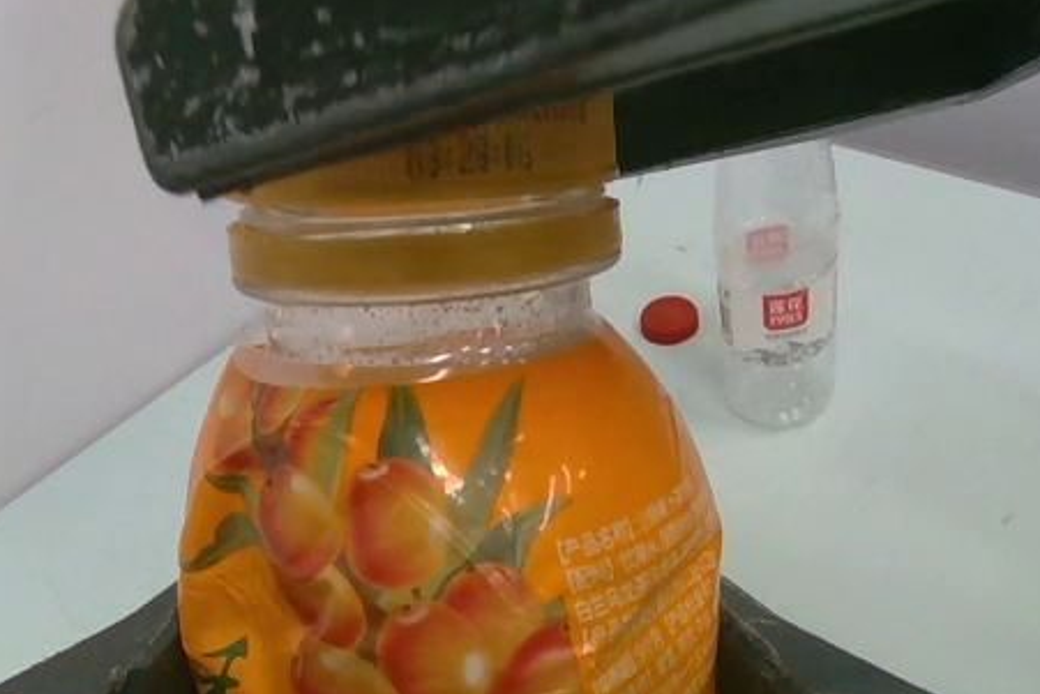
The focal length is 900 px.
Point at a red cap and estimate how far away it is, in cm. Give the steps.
Pixel: (667, 319)
Edges: (639, 320), (697, 320)
Span in the image = 697 - 639 = 58 px
Physical span ≈ 3.9 cm
Depth = focal length × physical span / span in the image = 900 × 3.9 / 58 = 60.5 cm
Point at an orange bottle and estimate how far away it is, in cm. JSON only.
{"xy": [457, 665], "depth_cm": 8.4}
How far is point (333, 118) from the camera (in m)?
0.065
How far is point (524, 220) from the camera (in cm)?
8.5
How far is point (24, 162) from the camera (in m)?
0.586
